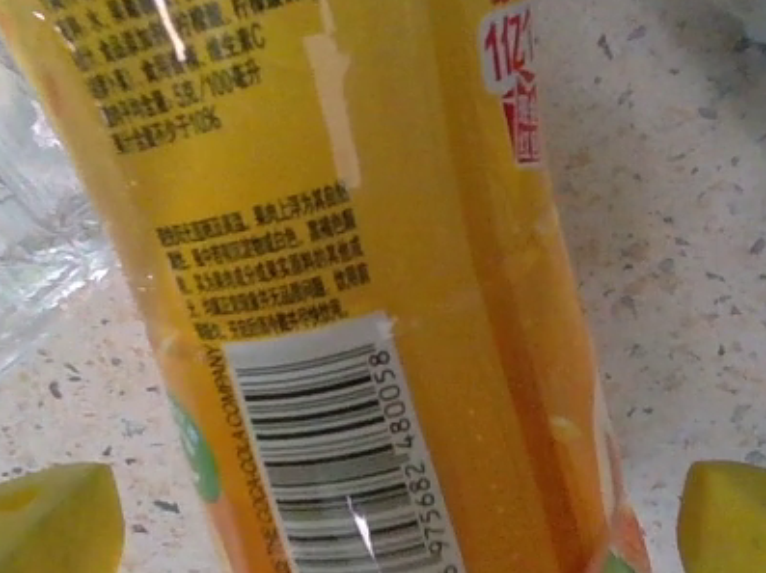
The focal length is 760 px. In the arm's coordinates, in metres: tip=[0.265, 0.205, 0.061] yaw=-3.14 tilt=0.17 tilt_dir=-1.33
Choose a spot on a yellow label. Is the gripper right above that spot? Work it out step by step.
Yellow label: pixel (271, 31)
Spot straight below the gripper: (398, 498)
Error right in the picture ≈ -0.010 m
Error up in the picture ≈ 0.057 m
Picture right, in the arm's axes = (cos(yaw), sin(yaw)) = (cos(-3.14), sin(-3.14)) = (-1.000, -0.002)
Picture up, in the arm's axes = (-sin(yaw), cos(yaw)) = (0.002, -1.000)
Move = error right × picture right + error up × picture up = -0.010 × (-1.000, -0.002) + 0.057 × (0.002, -1.000) = (0.010, -0.057) m
Target = tip + move = (0.265, 0.205) + (0.010, -0.057) = (0.275, 0.148) m
Length of the move = √(0.010² + (-0.057)²) = 0.058 m
Lined up (within 0.02 m)? 0.058 ≥ 0.02, so no
